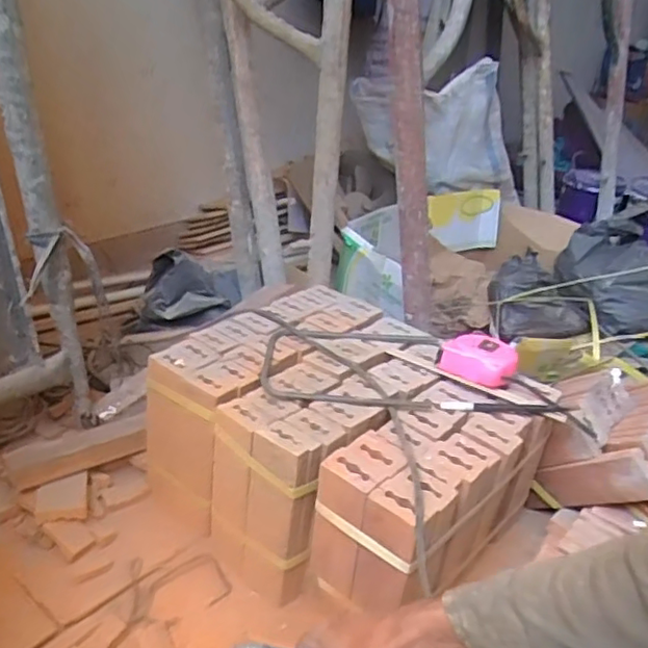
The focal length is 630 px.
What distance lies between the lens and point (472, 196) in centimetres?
156.9

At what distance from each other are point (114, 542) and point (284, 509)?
26.7cm

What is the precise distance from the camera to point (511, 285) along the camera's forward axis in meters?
1.306

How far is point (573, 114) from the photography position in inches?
102.20

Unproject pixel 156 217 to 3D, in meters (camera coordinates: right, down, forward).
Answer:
(-0.446, -0.279, 1.690)

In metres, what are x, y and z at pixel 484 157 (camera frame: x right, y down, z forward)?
(0.376, -0.388, 1.533)

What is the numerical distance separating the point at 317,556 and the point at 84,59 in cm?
108.3

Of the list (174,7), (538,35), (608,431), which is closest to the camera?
(608,431)

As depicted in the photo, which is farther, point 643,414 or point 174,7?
point 174,7

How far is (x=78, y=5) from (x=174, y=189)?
49.5 centimetres

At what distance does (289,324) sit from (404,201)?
24.0 cm

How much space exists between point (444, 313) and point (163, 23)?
752 mm

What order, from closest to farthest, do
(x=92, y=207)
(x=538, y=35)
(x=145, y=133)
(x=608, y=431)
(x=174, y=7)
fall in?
(x=608, y=431)
(x=174, y=7)
(x=145, y=133)
(x=92, y=207)
(x=538, y=35)

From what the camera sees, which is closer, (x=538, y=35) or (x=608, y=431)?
(x=608, y=431)

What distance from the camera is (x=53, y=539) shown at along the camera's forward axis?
0.780 meters

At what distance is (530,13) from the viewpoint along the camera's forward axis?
6.045ft

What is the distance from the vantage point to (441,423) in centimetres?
74.1

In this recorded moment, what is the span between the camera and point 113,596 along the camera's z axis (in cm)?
73.8

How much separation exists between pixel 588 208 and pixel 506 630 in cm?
179.7

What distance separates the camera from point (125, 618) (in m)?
0.711

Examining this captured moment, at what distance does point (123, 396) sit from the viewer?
37.74 inches

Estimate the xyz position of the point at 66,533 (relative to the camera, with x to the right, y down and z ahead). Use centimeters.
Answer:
(-33.3, 27.0, 78.6)
